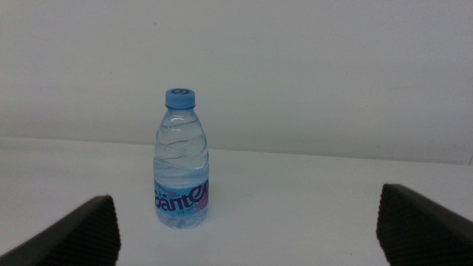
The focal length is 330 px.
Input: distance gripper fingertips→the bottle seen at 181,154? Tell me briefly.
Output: The distance separating the bottle seen at 181,154 from the fingertips is 25.3 cm.
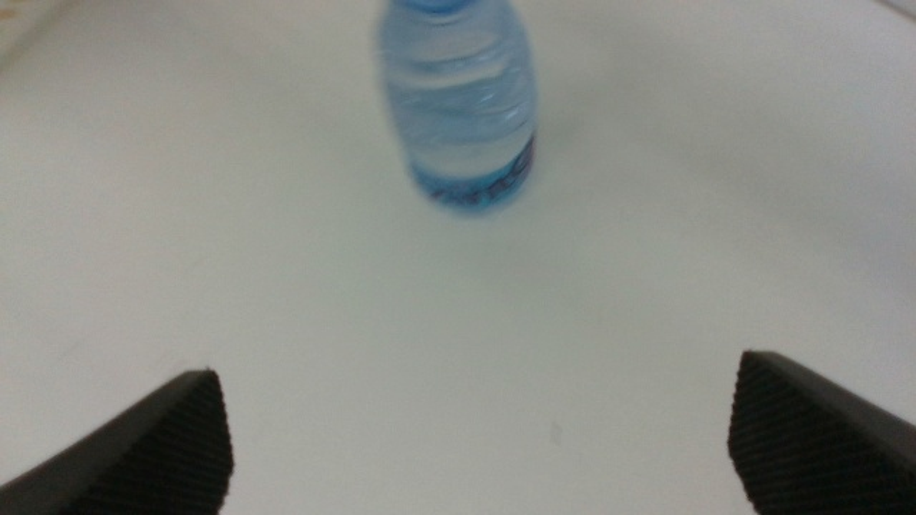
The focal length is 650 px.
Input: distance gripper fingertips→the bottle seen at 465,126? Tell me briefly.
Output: The distance separating the bottle seen at 465,126 from the fingertips is 17.0 cm.
